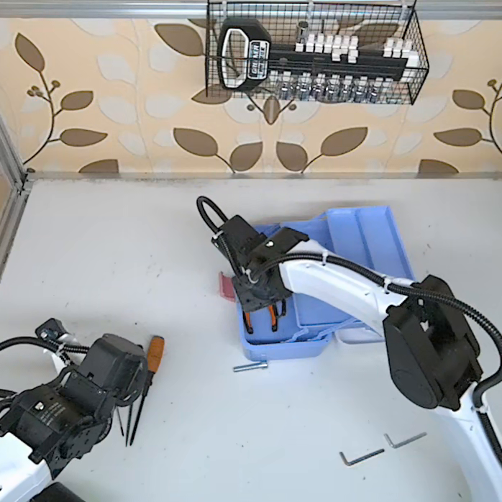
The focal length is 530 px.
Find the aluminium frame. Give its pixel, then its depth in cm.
(17, 161), 123.0 cm
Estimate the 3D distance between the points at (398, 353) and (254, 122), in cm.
69.9
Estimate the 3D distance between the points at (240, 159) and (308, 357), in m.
0.50
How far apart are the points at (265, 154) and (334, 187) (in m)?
0.17
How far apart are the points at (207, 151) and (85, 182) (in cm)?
29.4
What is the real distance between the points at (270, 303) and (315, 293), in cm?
22.2
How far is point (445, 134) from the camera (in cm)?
118.0
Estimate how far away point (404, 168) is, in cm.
126.2
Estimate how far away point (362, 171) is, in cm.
125.8
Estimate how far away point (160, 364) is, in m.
0.94
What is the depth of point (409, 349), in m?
0.56
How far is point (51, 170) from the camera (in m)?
1.27
